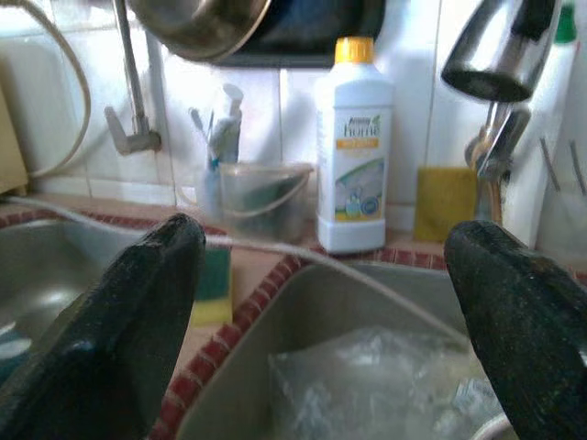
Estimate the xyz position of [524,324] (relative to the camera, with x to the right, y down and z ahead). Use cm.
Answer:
(4.2, 2.0, 6.7)

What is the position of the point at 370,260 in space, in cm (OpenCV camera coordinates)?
(8.8, 5.0, 42.3)

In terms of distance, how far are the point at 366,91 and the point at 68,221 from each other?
1.640ft

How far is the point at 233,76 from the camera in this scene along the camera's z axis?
505mm

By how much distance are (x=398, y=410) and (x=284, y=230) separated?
21.5 cm

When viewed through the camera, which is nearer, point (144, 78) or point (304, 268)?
point (304, 268)

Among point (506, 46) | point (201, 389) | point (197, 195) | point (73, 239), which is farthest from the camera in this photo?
point (73, 239)

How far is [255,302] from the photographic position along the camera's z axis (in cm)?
33.9

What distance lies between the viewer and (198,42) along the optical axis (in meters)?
0.44

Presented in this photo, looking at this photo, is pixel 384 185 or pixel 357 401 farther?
pixel 384 185

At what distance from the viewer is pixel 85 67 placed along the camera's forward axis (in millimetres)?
585

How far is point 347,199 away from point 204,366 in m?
0.22

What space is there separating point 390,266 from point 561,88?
23.5 cm

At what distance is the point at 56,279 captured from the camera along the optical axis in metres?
0.60

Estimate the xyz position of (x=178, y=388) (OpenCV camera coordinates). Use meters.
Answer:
(-0.075, 0.112, 0.240)

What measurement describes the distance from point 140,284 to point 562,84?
15.85 inches

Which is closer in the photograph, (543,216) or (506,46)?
(506,46)

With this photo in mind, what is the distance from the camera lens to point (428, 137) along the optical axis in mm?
443

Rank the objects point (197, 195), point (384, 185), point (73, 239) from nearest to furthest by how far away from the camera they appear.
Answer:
point (384, 185)
point (197, 195)
point (73, 239)

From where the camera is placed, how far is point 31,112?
25.76 inches

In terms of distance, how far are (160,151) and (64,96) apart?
0.20m

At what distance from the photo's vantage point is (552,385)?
6.1 cm

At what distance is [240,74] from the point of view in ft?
1.64
